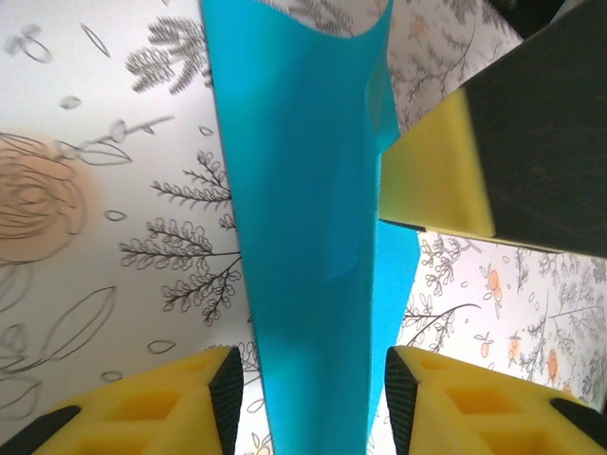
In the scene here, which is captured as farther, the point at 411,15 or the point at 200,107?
the point at 411,15

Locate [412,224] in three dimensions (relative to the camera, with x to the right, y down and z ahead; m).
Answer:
(0.028, -0.001, 0.099)

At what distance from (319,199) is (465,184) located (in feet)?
0.210

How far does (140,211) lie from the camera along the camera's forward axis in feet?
0.328

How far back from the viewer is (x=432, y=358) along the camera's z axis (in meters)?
0.082

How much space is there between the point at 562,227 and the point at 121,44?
0.119 metres

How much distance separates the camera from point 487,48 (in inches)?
10.22

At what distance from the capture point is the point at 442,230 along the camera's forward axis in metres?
0.094

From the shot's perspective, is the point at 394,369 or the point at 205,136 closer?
the point at 394,369

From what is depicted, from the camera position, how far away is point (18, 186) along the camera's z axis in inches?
3.29

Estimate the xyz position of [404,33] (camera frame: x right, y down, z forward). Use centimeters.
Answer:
(5.1, -10.2, 19.2)

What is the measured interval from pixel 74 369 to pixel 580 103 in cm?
12.7

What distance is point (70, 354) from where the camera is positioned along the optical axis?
86mm

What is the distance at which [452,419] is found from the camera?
59 millimetres

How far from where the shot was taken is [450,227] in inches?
3.48

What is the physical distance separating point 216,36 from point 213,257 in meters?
0.072

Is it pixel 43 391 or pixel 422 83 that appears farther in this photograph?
pixel 422 83

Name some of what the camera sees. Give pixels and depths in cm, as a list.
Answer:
- paper (303, 238): 13.4 cm
